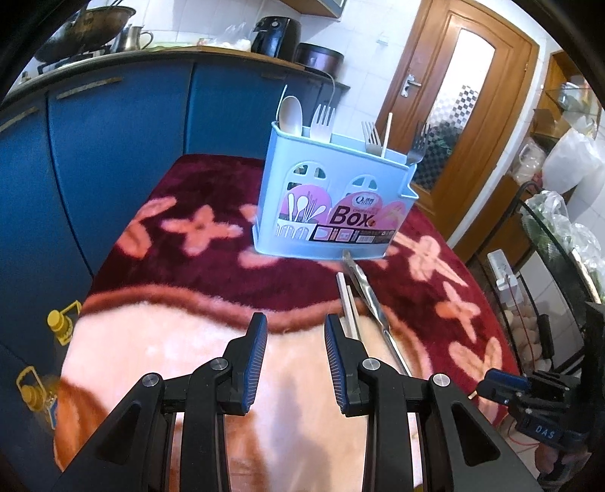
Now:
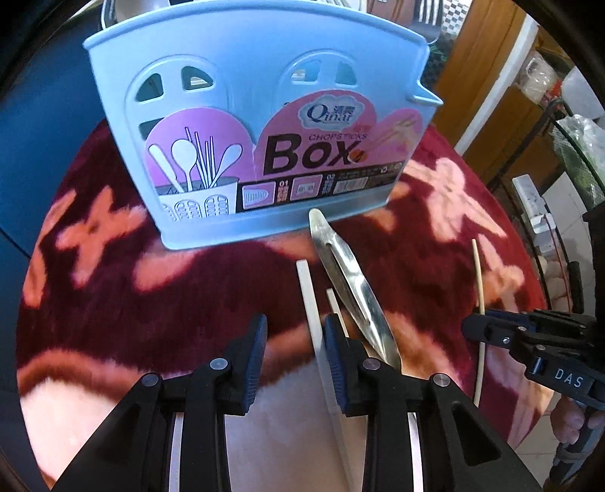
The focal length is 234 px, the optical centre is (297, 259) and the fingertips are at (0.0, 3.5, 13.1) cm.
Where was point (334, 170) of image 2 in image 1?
[359, 228]
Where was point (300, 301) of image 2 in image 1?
[337, 291]
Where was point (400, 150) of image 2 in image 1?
[392, 224]
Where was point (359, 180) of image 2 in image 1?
[370, 237]
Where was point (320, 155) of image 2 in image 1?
[355, 219]
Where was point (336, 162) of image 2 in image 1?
[361, 224]
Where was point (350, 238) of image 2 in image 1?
[362, 268]
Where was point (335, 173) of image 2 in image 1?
[359, 230]
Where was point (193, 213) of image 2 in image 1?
[288, 233]
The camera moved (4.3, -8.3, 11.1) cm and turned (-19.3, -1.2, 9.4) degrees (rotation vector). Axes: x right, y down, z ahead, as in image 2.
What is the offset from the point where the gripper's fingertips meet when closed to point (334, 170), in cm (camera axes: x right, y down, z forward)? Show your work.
In image 1: (359, 228)
Lens distortion: small
With the camera's turn undone = (359, 228) rotated by (19.3, 1.2, -9.4) degrees = (358, 128)
Shift in y = 128 − 170 = -42 px
Pixels from centre = 128 − 259 = -131 px
Depth = (focal length × move down − pixels from centre × move ahead) / shift = (234 × (-8.3) − (-131) × 11.1) / (-42) = (-1942.2 − (-1454.1)) / (-42) = -488.1 / (-42) = 11.6 cm
Right of the camera ≈ 1.9 cm
Down from the camera ≈ -4.7 cm
Offset = (right, down, depth) − fingertips = (1.9, -4.7, 11.6) − (0.0, 3.5, 13.1) = (1.9, -8.2, -1.5) cm
Would the fingertips close on that exact spot? no
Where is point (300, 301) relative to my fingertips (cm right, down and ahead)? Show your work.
In image 1: (337, 291)
Lens distortion: small
With the camera's turn undone = (337, 291) rotated by (19.3, 1.2, -9.4) degrees = (341, 204)
Shift in y = 204 − 301 = -97 px
Pixels from centre = 204 − 259 = -55 px
Depth = (focal length × move down − pixels from centre × move ahead) / shift = (234 × (-8.3) − (-55) × 11.1) / (-97) = (-1942.2 − (-610.5)) / (-97) = -1331.7 / (-97) = 13.7 cm
Right of the camera = (x − centre x) × depth / focal length = (300 − 297) × 13.7 / 234 = 0.2 cm
Down from the camera = (y − centre y) × depth / focal length = (301 − 259) × 13.7 / 234 = 2.5 cm
Offset = (right, down, depth) − fingertips = (0.2, 2.5, 13.7) − (0.0, 3.5, 13.1) = (0.2, -1.0, 0.6) cm
Would the fingertips close on that exact spot? maybe
